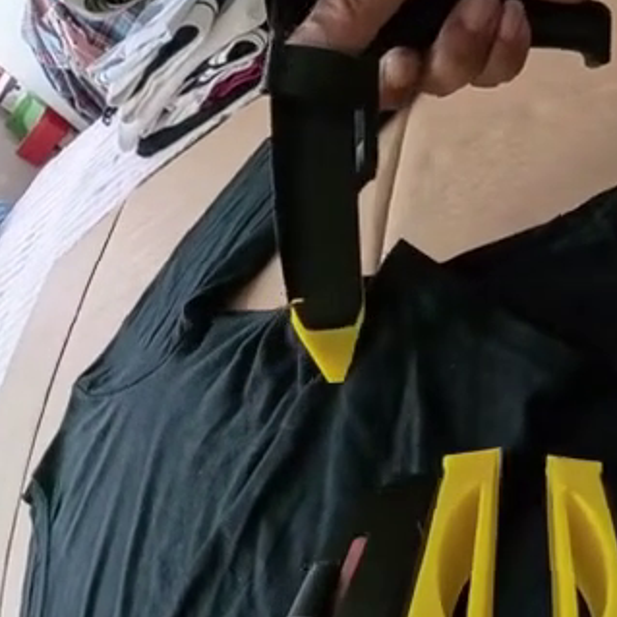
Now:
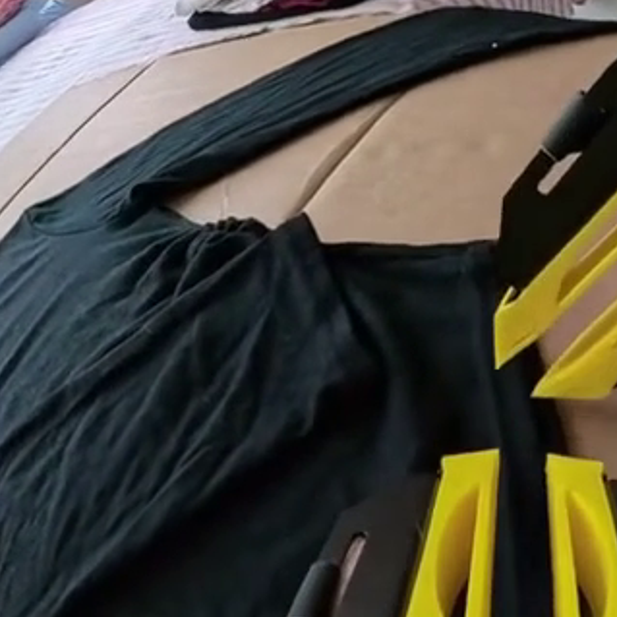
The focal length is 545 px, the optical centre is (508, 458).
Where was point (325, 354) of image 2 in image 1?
[514, 364]
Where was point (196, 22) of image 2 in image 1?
[145, 149]
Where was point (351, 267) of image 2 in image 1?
[484, 274]
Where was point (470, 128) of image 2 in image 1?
[506, 102]
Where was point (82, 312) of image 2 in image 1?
[194, 447]
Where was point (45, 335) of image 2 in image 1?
[164, 488]
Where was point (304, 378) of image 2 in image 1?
[504, 398]
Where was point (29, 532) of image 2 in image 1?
out of view
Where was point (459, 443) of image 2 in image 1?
out of view
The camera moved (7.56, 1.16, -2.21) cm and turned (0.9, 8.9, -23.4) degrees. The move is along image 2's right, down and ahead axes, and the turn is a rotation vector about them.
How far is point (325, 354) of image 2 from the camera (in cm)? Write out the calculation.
Match in image 1: (514, 364)
Lens distortion: too large to triangulate
Depth by eye ~ 26.7 cm
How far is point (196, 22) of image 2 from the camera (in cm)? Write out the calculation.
Match in image 1: (145, 149)
Lens distortion: too large to triangulate
Depth by eye ~ 68.2 cm
